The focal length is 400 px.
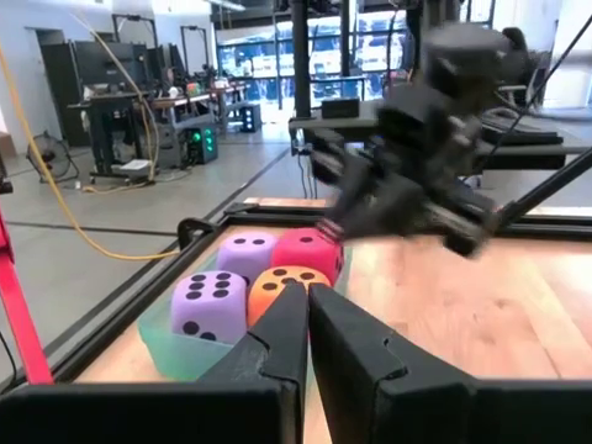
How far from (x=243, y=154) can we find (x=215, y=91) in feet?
2.913

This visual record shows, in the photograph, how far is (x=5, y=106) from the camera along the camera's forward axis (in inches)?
189.03

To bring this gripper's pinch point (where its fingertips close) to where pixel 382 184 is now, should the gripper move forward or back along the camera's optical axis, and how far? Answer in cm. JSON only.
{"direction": "forward", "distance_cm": 23.9}

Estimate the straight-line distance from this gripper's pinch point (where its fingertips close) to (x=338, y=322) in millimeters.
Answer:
29

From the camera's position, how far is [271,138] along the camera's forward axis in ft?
18.005

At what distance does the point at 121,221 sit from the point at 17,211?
1.256 meters

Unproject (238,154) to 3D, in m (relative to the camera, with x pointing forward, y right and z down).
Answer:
(5.062, -0.740, -0.856)

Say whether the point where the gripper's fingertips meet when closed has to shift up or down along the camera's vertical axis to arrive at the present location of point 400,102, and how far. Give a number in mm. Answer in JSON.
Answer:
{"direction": "up", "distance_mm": 117}

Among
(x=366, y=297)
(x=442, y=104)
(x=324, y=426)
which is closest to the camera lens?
(x=442, y=104)

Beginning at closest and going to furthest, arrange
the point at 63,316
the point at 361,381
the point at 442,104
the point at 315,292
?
1. the point at 361,381
2. the point at 315,292
3. the point at 442,104
4. the point at 63,316

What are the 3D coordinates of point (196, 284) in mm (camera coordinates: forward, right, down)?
(431, -110, 68)

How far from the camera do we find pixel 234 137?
5.659 m

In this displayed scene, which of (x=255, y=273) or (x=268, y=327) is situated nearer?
(x=268, y=327)

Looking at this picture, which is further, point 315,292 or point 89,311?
point 89,311

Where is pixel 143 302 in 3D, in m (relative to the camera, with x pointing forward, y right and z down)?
(0.530, -0.208, 0.110)

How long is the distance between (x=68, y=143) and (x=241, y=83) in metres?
2.297

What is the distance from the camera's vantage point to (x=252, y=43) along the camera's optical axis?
5064 mm

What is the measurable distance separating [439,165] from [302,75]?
3.072ft

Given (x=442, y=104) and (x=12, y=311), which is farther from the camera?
(x=442, y=104)

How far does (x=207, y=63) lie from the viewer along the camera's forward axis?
16.492 feet

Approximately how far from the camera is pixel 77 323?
1906 millimetres

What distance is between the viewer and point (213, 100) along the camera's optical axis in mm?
5223

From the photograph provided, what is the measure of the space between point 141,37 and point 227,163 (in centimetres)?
198.8

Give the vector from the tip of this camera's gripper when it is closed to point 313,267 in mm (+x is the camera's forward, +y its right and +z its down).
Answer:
(355, 17, 32)

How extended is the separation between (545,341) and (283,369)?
1.610 ft

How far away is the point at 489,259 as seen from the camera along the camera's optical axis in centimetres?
63.6

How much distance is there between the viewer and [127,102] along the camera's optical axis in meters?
4.144
